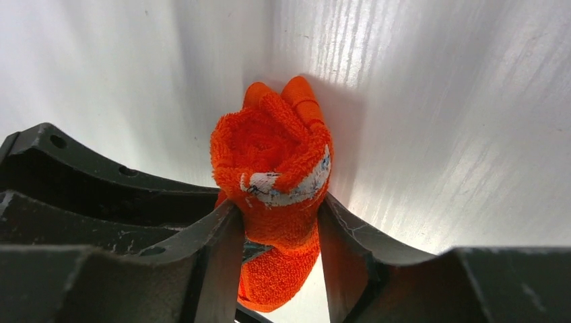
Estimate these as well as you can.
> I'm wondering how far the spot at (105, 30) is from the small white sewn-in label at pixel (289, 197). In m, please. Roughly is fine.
0.18
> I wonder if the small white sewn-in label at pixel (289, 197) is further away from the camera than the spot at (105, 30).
No.
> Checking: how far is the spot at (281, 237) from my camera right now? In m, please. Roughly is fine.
0.13
